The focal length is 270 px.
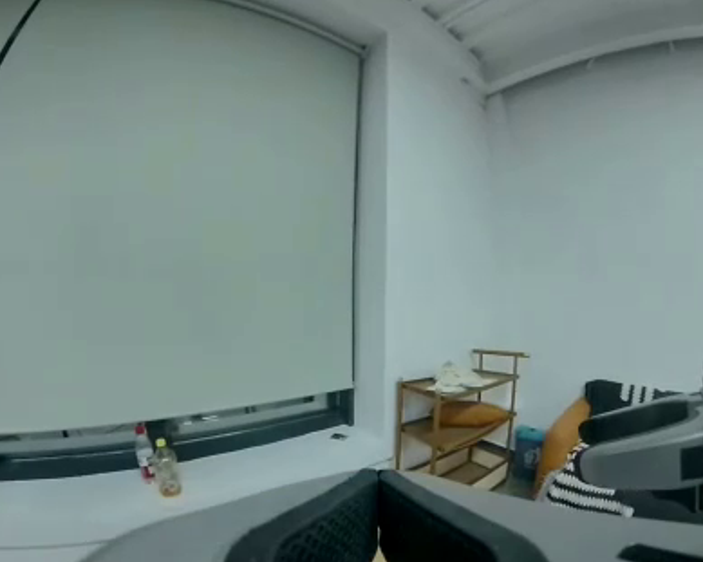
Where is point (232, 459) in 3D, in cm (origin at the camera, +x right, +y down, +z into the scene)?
(-53.8, 74.5, 97.4)

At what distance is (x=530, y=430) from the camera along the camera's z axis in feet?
4.301

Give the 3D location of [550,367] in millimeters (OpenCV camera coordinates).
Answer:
(1290, 517, 1437)

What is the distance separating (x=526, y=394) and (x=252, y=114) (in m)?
2.248

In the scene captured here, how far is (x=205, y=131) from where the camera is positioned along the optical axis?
104.0 centimetres

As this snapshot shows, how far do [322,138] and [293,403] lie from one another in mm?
1397

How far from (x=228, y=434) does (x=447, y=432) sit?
1051mm

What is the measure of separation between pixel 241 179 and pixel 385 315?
84.7 cm

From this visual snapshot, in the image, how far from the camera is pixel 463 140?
1.699 m

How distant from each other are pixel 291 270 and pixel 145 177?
68.7cm

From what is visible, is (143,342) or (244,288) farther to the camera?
(244,288)

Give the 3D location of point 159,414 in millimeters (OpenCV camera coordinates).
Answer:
(-734, 463, 839)

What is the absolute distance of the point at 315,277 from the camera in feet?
4.176

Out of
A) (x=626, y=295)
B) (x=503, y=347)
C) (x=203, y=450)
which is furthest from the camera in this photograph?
(x=503, y=347)

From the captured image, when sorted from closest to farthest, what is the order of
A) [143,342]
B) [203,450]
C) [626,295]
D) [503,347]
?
[143,342]
[203,450]
[626,295]
[503,347]

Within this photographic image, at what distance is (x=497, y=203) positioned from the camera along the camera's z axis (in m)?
1.880

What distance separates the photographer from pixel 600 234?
129.9 centimetres

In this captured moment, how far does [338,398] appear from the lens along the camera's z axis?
1.445 meters

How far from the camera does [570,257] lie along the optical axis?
1442mm

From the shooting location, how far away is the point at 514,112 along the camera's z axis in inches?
71.91

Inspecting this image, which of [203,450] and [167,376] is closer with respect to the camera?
[167,376]

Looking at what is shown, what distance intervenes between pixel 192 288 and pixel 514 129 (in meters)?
2.329

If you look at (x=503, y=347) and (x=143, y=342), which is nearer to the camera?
(x=143, y=342)
